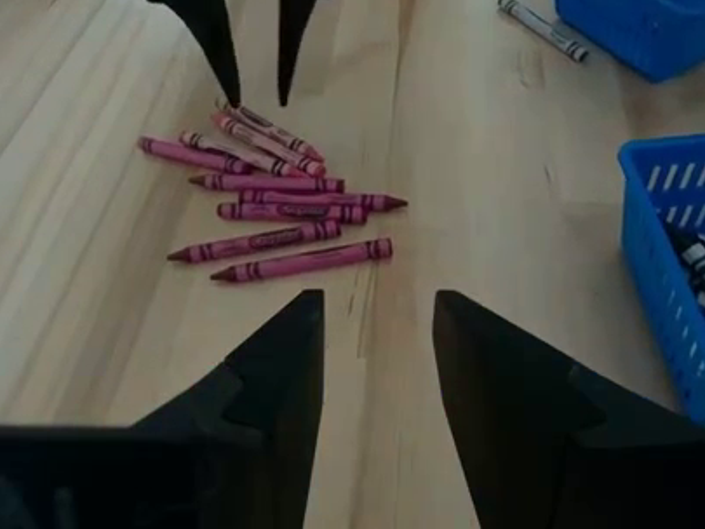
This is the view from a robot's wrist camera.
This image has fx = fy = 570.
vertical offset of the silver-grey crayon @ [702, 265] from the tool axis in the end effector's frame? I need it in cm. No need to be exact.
down 4cm
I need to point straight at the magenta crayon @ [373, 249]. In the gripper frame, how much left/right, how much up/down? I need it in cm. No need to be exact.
right 1cm and down 5cm
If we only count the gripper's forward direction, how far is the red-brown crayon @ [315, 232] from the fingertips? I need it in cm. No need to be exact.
17cm
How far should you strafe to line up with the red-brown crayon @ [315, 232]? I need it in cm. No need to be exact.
left 2cm
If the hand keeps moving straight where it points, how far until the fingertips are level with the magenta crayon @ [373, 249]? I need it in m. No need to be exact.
0.16m
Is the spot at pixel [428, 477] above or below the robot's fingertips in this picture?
below
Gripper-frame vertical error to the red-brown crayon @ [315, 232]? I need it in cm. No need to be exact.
down 5cm
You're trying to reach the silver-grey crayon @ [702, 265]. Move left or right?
right
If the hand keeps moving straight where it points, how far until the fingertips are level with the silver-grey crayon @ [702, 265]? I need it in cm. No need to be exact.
12cm
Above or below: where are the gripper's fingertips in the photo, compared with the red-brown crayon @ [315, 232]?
below
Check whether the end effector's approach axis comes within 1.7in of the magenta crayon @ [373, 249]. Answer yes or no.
no
